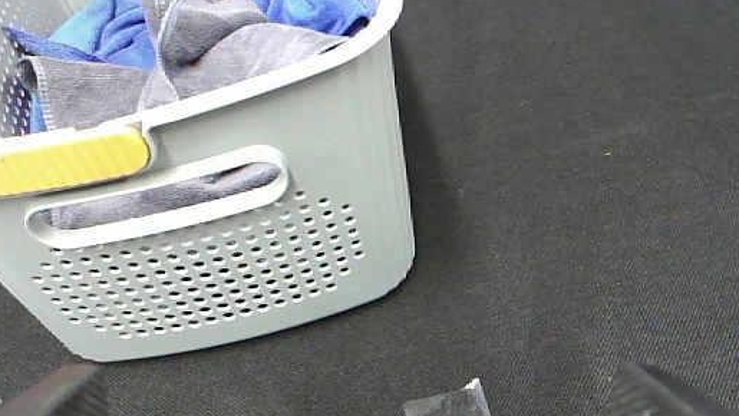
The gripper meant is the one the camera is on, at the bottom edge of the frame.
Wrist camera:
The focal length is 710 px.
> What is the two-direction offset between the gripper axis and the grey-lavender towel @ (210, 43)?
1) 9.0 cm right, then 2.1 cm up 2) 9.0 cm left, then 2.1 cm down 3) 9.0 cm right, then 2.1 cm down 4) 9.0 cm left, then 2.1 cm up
4
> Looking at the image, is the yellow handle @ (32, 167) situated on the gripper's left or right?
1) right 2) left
2
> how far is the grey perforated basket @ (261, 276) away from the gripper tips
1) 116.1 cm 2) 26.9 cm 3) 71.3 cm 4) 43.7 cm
2
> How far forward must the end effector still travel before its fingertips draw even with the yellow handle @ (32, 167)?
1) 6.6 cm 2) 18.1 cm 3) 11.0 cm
2
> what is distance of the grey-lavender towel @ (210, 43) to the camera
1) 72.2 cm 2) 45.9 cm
2
